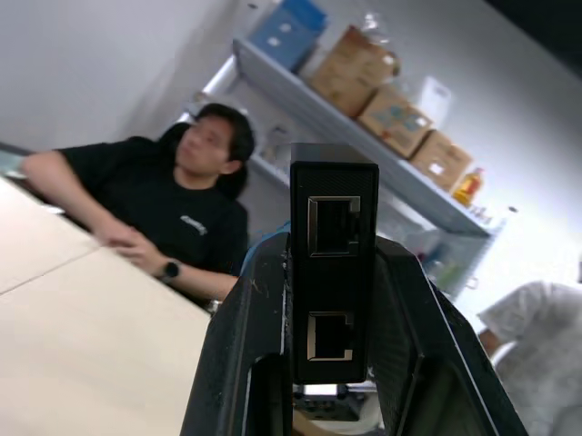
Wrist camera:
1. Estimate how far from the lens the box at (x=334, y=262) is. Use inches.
around 3.3 in
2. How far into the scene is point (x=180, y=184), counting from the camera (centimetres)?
around 103.4 cm
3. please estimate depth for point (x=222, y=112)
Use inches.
around 41.9 in
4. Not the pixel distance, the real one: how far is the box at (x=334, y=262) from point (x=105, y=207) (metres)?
around 0.957 m
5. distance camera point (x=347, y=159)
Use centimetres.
around 8.3 cm
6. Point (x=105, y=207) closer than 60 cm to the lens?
no
